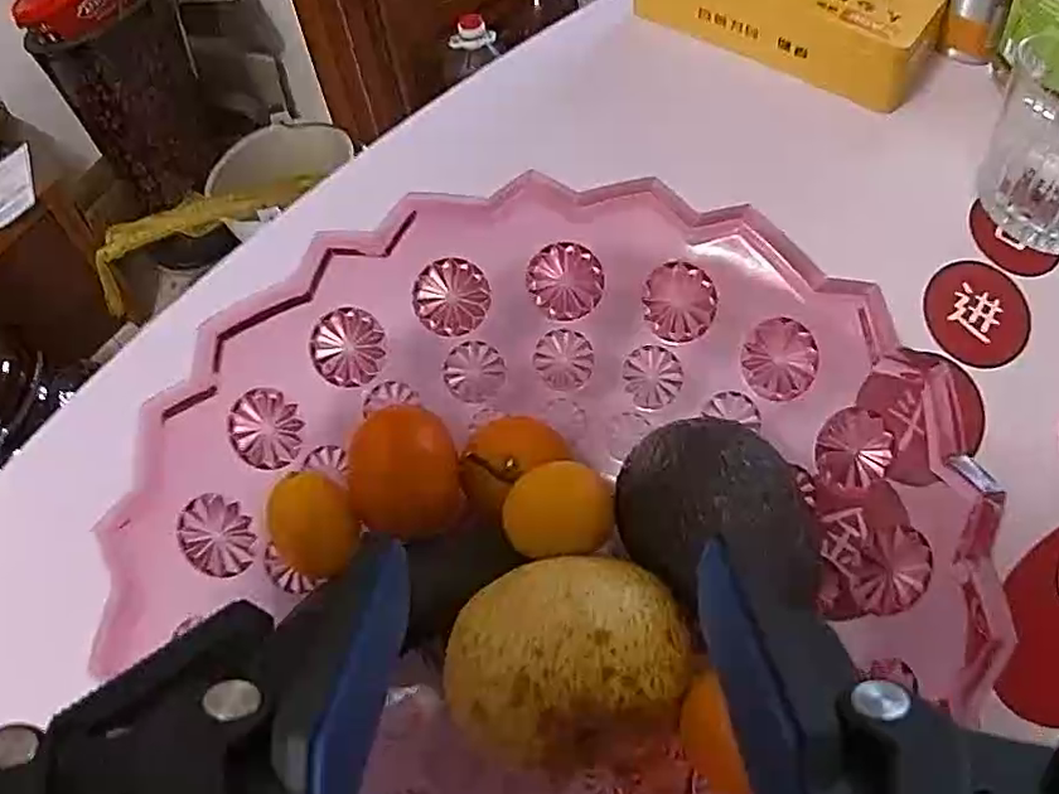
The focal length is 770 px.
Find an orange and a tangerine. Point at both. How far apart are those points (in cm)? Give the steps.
Orange: pixel (406, 493), depth: about 24.2 cm
Tangerine: pixel (308, 516), depth: about 23.5 cm
Difference in the image plane: about 3.2 cm
Depth difference = 24.2 - 23.5 = 0.7 cm
Total distance = sqrt(difference in the image plane^2 + depth difference^2) = sqrt(3.2^2 + 0.7^2) = 3.3 cm
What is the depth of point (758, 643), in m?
0.093
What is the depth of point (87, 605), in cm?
26.7
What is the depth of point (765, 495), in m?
0.211
